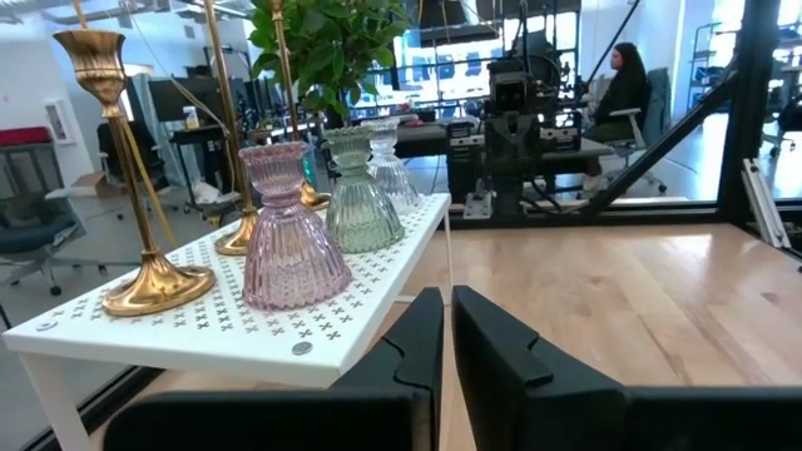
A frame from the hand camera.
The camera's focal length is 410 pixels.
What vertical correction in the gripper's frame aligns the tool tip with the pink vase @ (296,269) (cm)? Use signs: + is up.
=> -4.6
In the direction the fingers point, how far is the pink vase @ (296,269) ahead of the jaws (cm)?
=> 11.5
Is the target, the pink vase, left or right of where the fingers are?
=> left
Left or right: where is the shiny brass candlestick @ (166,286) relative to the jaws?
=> left
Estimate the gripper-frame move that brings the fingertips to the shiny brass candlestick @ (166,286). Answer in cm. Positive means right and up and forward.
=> -16.0, -6.4, 12.8
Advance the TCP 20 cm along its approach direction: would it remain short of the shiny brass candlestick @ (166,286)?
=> Nope.
